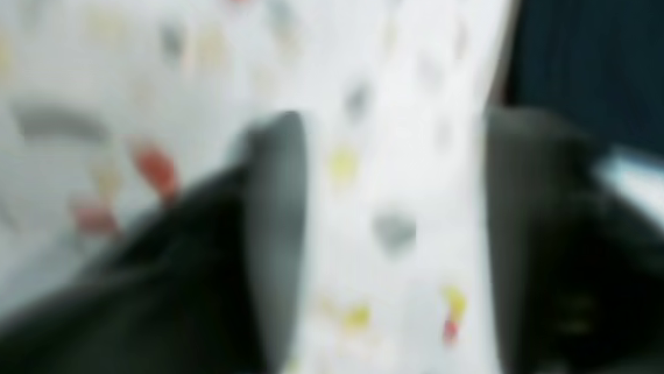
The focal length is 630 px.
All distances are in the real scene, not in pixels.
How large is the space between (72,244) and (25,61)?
4.5 cm

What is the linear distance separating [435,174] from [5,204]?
4.27 inches

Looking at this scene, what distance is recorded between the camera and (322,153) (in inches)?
6.94

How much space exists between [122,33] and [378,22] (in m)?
0.069

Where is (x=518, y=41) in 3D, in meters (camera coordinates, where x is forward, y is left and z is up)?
(0.196, -0.060, 0.046)

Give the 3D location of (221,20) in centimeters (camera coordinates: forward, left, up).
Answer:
(17.4, 2.9, 4.5)

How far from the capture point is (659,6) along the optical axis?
0.214 m

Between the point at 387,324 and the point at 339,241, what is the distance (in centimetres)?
2.6

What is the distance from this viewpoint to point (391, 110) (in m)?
0.183

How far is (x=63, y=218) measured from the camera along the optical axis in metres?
0.157

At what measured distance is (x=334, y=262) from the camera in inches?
6.80

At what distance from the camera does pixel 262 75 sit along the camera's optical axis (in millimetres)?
175

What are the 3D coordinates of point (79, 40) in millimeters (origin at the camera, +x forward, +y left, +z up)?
(165, 61, 36)

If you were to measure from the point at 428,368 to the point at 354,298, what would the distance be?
1.12 inches

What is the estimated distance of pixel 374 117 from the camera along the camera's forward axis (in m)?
0.181

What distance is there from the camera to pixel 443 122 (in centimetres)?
18.7

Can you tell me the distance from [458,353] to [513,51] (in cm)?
9.4

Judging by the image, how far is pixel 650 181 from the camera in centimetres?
20.5
